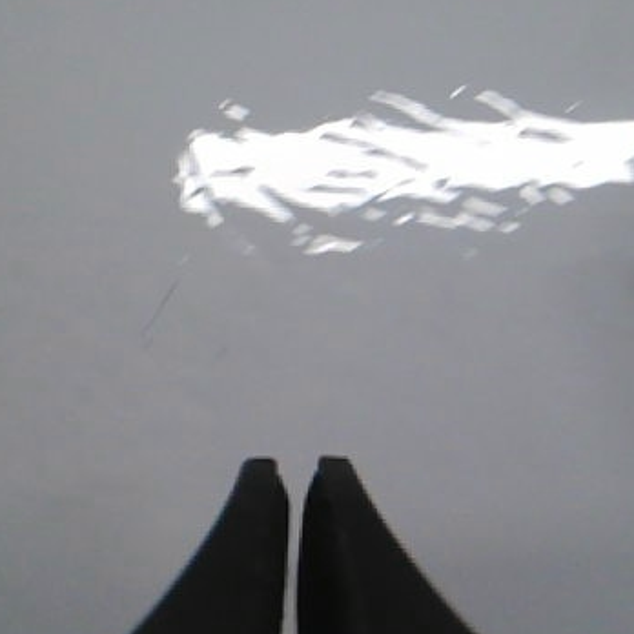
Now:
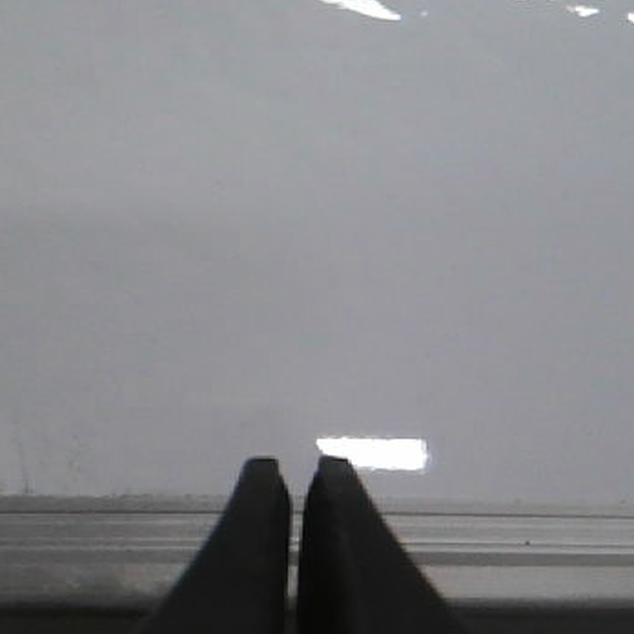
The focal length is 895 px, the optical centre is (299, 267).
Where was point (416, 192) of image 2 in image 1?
hidden
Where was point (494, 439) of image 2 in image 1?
out of view
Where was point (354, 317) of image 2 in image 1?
out of view
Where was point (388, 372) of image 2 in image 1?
out of view
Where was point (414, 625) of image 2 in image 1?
on the gripper
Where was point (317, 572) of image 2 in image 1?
on the gripper
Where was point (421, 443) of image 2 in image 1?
out of view
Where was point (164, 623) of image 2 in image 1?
on the gripper
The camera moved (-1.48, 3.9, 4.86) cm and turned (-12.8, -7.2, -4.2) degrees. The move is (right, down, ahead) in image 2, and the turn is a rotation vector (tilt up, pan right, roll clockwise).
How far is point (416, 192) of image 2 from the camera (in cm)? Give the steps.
Match in image 1: hidden, so can't triangulate
Depth ≈ 17.0 cm
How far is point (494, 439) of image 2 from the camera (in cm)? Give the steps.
Match in image 1: out of view, so can't triangulate
Depth ≈ 16.5 cm
